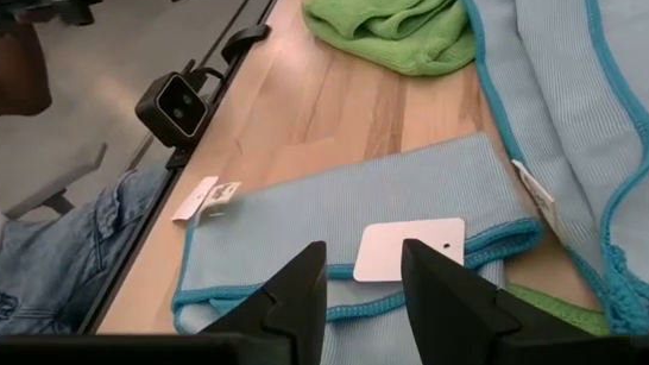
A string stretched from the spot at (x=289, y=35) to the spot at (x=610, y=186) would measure 0.334 m.
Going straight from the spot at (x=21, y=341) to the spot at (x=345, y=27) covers 0.322 m.
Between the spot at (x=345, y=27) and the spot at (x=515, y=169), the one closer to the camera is the spot at (x=515, y=169).
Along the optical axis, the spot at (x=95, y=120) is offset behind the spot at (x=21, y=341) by 2.401 m.
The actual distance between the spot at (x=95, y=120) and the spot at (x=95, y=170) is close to 2.004 m.
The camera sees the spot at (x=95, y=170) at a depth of 0.745 m.
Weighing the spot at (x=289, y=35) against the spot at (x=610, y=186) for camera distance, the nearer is the spot at (x=610, y=186).
